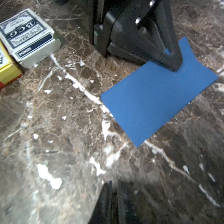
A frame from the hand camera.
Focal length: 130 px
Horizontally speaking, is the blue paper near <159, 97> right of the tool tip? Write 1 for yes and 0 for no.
1
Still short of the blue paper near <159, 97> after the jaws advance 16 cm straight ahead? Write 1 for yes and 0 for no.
0
